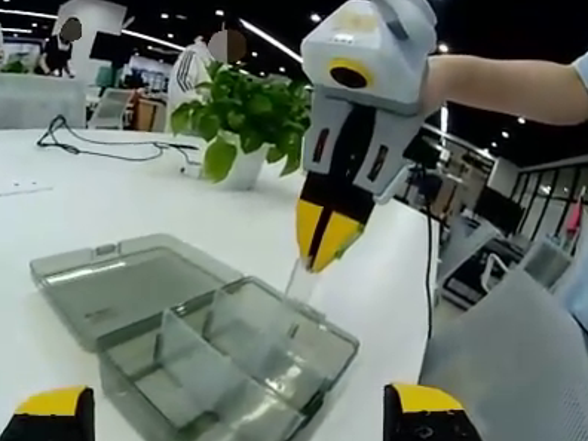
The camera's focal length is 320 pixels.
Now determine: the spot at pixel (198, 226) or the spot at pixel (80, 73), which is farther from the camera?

the spot at pixel (80, 73)

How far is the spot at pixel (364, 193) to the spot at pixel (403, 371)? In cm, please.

21.1 cm

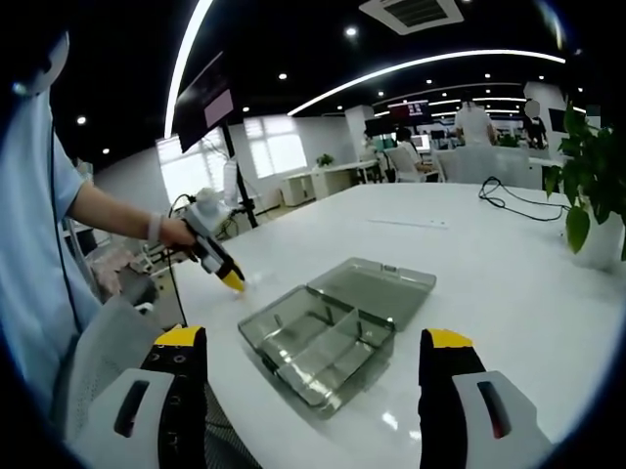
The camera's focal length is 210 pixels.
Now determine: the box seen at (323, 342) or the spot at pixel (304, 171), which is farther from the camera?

the spot at pixel (304, 171)

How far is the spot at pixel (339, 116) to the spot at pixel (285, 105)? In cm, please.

214.2 cm

